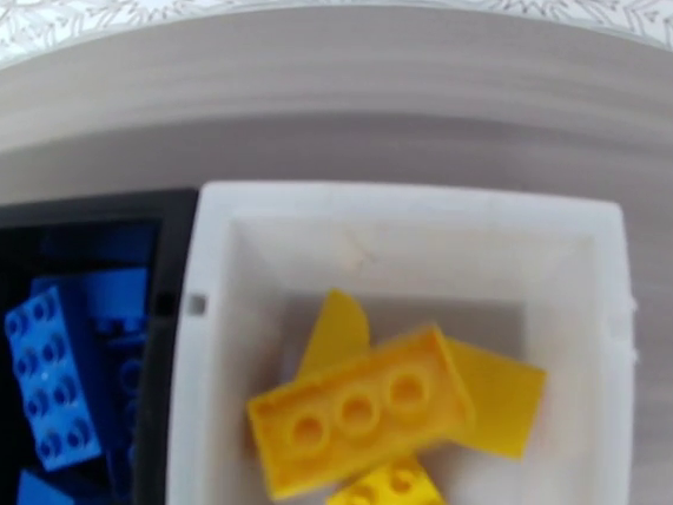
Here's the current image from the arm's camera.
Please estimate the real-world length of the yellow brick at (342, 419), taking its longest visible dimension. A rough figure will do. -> Around 6 centimetres
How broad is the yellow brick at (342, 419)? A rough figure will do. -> Around 3 centimetres
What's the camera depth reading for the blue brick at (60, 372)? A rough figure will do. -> Around 15 centimetres
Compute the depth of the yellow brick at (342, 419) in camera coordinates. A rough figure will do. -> Around 14 centimetres
